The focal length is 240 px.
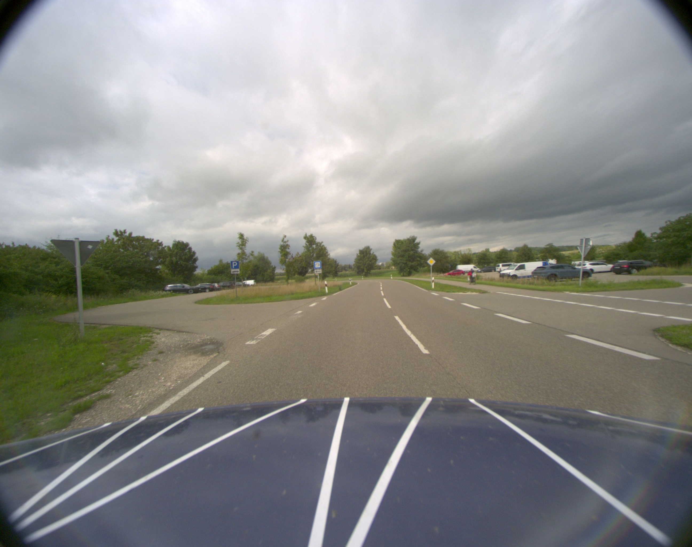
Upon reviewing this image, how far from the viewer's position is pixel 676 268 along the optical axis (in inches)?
961

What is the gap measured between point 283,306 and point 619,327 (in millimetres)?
12947

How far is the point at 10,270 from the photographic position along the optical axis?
1441cm

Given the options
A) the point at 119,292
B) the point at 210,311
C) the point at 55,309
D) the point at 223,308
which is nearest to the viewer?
the point at 210,311

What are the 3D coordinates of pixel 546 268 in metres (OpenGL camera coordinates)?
(18.26, 0.67, -22.30)

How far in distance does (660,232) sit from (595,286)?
23.2m

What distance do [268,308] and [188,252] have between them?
48.6 metres

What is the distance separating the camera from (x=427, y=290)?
819 inches

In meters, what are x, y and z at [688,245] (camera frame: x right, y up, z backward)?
(30.11, 2.74, -21.42)

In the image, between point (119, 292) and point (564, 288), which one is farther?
point (119, 292)

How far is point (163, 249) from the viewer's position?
4027 cm

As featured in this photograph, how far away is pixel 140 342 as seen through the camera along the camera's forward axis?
6.61 meters

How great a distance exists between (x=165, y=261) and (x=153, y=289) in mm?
7704

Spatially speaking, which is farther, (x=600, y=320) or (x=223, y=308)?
(x=223, y=308)

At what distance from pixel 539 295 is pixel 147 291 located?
127 ft

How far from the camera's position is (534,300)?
12.5 metres

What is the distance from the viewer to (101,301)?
20.4m

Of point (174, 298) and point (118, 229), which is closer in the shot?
point (174, 298)

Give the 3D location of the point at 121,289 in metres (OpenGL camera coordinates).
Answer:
(-27.39, -1.61, -29.50)

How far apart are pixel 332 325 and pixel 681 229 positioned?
34.2 m

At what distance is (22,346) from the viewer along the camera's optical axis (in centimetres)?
702

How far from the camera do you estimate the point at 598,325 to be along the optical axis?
23.1ft

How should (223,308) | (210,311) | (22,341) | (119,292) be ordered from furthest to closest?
(119,292), (223,308), (210,311), (22,341)
